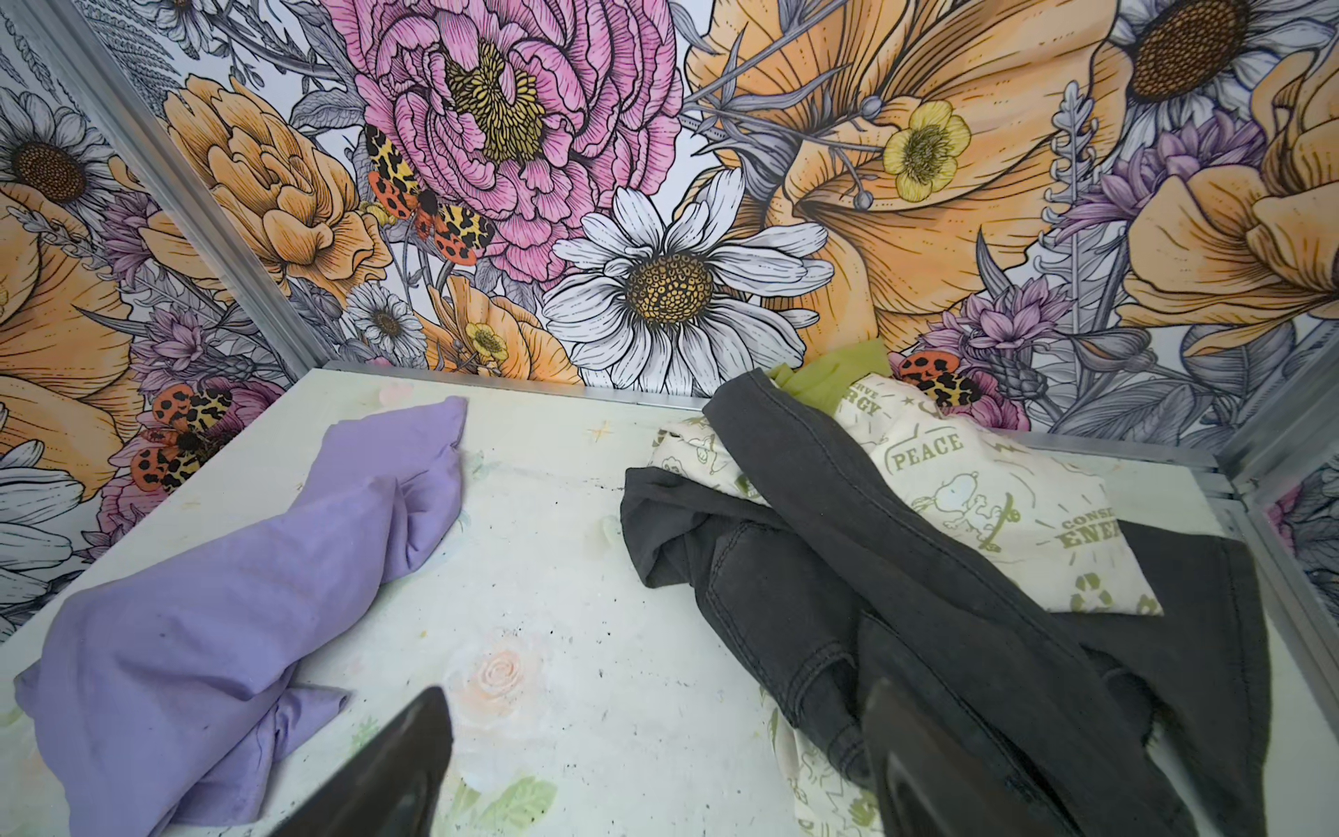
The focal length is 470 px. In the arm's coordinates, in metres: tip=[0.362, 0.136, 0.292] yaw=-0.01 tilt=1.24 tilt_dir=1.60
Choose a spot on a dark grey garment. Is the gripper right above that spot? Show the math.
Dark grey garment: at (798, 581)
Where the gripper would land: below the picture
Error right in the picture ≈ 0.072 m
Error up in the picture ≈ 0.119 m
Picture right, in the arm's axes = (cos(yaw), sin(yaw)) = (cos(-0.01), sin(-0.01)) = (1.000, -0.010)
Picture up, in the arm's axes = (-sin(yaw), cos(yaw)) = (0.010, 1.000)
Move = error right * picture right + error up * picture up = 0.072 * (1.000, -0.010) + 0.119 * (0.010, 1.000) = (0.073, 0.118) m
Goal = tip + move = (0.362, 0.136) + (0.073, 0.118) = (0.435, 0.254) m
Length of the move = sqrt(0.073^2 + 0.118^2) = 0.139 m
Lined up (within 0.02 m)? 0.139 >= 0.02, so no
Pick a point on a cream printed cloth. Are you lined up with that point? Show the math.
Cream printed cloth: at (978, 500)
Where the gripper would land: below the picture
Error right in the picture ≈ 0.206 m
Error up in the picture ≈ 0.168 m
Picture right, in the arm's axes = (cos(yaw), sin(yaw)) = (cos(-0.01), sin(-0.01)) = (1.000, -0.010)
Picture up, in the arm's axes = (-sin(yaw), cos(yaw)) = (0.010, 1.000)
Move = error right * picture right + error up * picture up = 0.206 * (1.000, -0.010) + 0.168 * (0.010, 1.000) = (0.208, 0.166) m
Goal = tip + move = (0.362, 0.136) + (0.208, 0.166) = (0.570, 0.302) m
Length of the move = sqrt(0.208^2 + 0.166^2) = 0.266 m
Lined up (within 0.02 m)? 0.266 >= 0.02, so no
